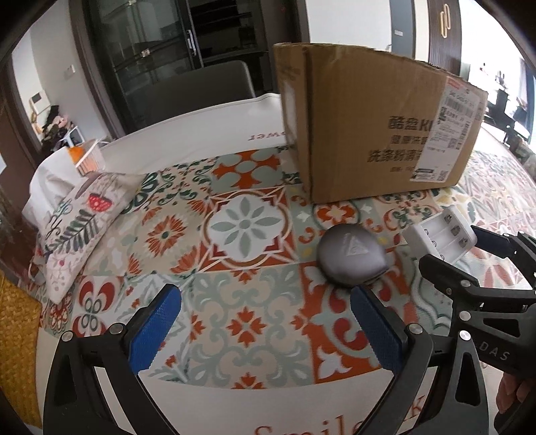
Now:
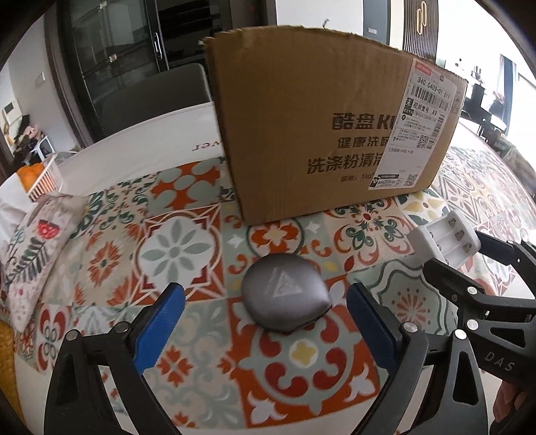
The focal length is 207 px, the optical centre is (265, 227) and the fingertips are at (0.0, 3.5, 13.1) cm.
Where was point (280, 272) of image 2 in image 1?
[351, 237]
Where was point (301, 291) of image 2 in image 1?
[368, 252]
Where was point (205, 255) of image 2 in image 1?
[276, 227]
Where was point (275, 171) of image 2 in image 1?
[345, 157]
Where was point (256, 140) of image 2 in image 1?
[336, 131]
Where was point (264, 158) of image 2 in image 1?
[339, 146]
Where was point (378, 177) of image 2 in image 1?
[418, 170]
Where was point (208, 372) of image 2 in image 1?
[281, 330]
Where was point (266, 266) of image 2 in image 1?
[339, 232]
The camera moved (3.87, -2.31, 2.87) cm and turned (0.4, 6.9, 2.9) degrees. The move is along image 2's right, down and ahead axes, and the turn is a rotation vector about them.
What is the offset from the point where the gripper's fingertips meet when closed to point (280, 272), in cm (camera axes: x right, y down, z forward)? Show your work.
Match in image 1: (351, 237)
Lens distortion: too large to triangulate
Estimated depth ≈ 12.9 cm
Right of the camera = (x - centre x) · depth / focal length = (280 - 265) · 12.9 / 207 = 0.9 cm
Down from the camera = (y - centre y) · depth / focal length = (272 - 227) · 12.9 / 207 = 2.8 cm
From the fingertips = (right, down, depth) - fingertips = (0.9, 2.8, 12.9) - (0.0, 3.5, 13.1) = (0.9, -0.7, -0.2) cm
Would the fingertips close on that exact spot? yes
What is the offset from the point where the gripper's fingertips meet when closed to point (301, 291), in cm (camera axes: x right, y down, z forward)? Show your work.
Match in image 1: (368, 252)
Lens distortion: small
With the camera's turn undone = (368, 252) rotated by (-0.4, -6.9, -2.9) degrees = (340, 248)
Disparity in y = 248 - 291 = -43 px
Pixels from centre = 248 - 227 = 21 px
Depth = (focal length · move down - pixels from centre · move ahead) / disparity = (207 · (-2.31) - 21 · 2.87) / (-43) = (-478.17 - 60.27) / (-43) = -538.44 / (-43) = 12.5 cm
Right of the camera ≈ 2.3 cm
Down from the camera ≈ 4.1 cm
From the fingertips = (right, down, depth) - fingertips = (2.3, 4.1, 12.5) - (0.0, 3.5, 13.1) = (2.3, 0.6, -0.6) cm
Would the fingertips close on that exact spot? maybe
